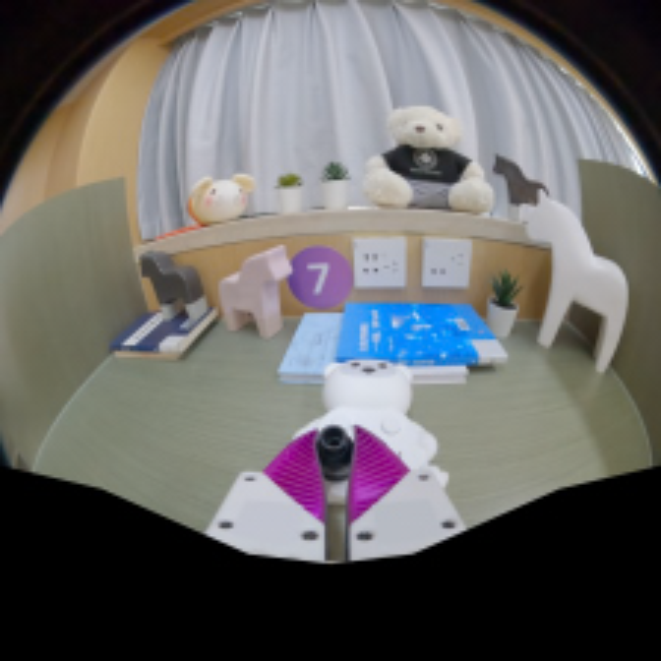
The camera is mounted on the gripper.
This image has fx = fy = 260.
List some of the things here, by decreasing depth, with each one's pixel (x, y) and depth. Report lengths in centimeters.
- potted succulent plant: [290, 187]; 49.7 cm
- plush animal toy: [210, 202]; 45.0 cm
- potted succulent plant: [334, 178]; 44.8 cm
- purple round sign: [320, 275]; 44.7 cm
- dark blue book: [154, 334]; 41.8 cm
- white wall socket: [379, 264]; 41.6 cm
- dark gray horse figurine: [172, 284]; 41.6 cm
- white wall socket: [447, 264]; 39.6 cm
- plush animal toy: [423, 169]; 39.3 cm
- pink horse figurine: [255, 290]; 39.2 cm
- light blue book: [314, 346]; 37.1 cm
- dark gray horse figurine: [523, 190]; 36.0 cm
- blue book: [408, 334]; 35.6 cm
- potted succulent plant: [503, 311]; 35.4 cm
- white teddy bear: [376, 396]; 22.0 cm

